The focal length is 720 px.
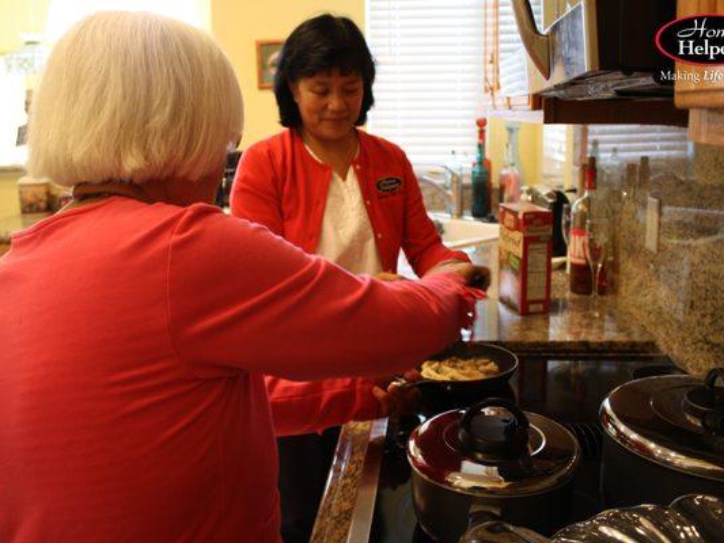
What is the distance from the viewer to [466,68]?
392 centimetres

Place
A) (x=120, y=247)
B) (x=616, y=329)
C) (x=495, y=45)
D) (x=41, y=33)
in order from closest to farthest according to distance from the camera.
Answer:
(x=120, y=247) → (x=616, y=329) → (x=495, y=45) → (x=41, y=33)

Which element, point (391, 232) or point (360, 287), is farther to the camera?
point (391, 232)

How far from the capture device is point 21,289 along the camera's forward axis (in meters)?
0.80

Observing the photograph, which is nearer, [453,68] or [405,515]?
[405,515]

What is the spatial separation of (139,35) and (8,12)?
476 centimetres

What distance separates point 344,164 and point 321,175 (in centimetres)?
8

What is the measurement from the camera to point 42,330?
77 cm

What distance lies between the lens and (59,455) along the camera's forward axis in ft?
2.57

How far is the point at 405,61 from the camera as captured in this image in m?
3.92

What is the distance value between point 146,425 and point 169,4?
12.9 ft

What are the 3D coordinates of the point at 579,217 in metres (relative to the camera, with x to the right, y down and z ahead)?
(0.59, -0.15, 1.95)

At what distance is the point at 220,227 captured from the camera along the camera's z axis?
2.46 feet

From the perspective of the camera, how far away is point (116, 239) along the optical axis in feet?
2.48

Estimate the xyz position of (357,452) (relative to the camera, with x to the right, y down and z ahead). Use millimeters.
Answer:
(-6, 287, 1139)

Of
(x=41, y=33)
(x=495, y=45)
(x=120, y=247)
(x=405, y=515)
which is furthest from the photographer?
(x=41, y=33)

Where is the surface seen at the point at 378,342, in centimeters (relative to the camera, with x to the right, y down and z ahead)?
(2, 8, 80)

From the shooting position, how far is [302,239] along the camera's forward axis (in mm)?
1722

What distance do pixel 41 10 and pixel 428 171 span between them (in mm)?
2838

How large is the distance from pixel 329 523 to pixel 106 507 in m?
0.30

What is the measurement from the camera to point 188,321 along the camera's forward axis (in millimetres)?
739

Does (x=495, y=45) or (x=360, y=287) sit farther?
(x=495, y=45)

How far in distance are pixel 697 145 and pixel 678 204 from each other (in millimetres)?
146
